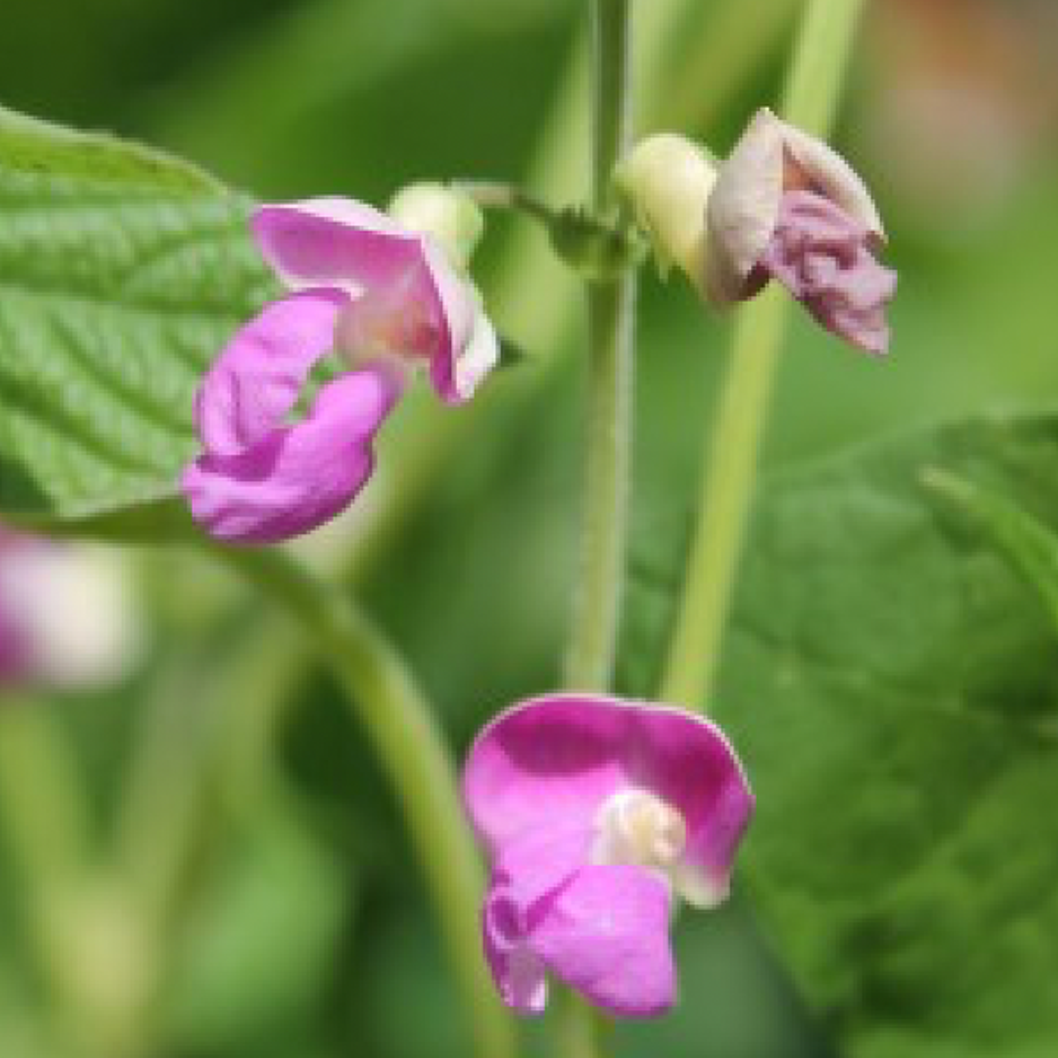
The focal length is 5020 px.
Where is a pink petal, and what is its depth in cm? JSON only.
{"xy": [602, 762], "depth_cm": 27.9}
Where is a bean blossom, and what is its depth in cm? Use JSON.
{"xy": [598, 841], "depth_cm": 27.6}
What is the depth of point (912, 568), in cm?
31.6
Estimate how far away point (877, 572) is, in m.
0.318
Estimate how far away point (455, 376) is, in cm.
26.7
